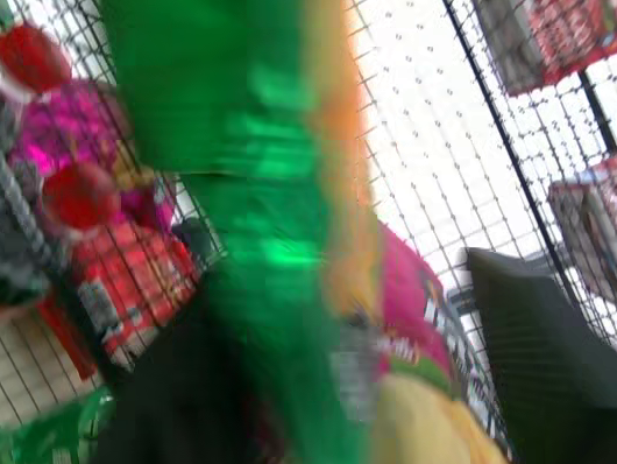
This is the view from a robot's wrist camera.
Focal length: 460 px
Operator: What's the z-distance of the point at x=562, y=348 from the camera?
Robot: Roughly 6.5 cm.
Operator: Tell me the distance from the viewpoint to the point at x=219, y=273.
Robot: 6.9 cm from the camera.
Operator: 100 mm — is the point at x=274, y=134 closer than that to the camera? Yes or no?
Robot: yes
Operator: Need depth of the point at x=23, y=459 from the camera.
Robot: Roughly 20.6 cm.
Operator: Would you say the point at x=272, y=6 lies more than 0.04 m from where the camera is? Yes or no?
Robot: yes
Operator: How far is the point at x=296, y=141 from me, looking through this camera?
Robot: 6.8 cm, roughly.
